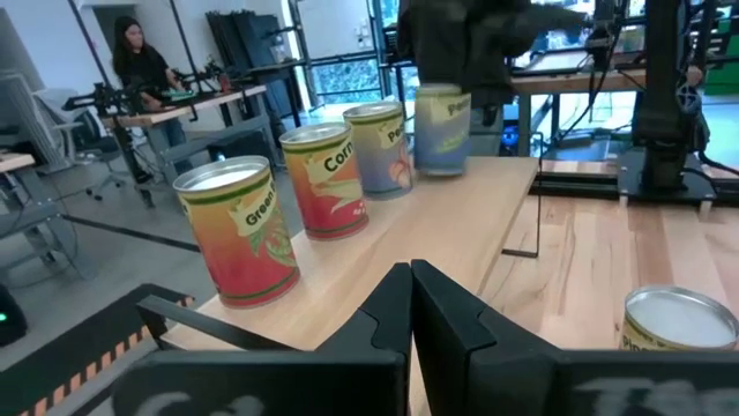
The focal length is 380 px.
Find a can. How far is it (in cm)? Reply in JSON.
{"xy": [226, 192], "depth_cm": 24.6}
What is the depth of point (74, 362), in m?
1.73
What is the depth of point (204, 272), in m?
2.27
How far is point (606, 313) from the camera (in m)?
0.42
